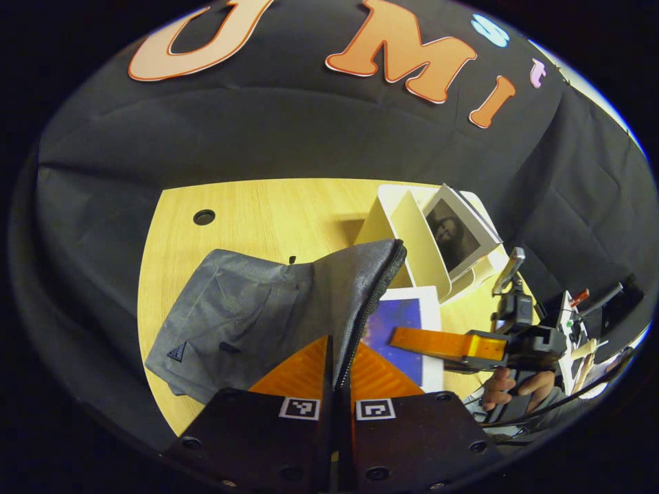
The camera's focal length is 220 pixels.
pixel (441, 229) distance to camera: 0.390 m
pixel (387, 232) distance to camera: 0.364 m
pixel (198, 226) distance to camera: 0.452 m
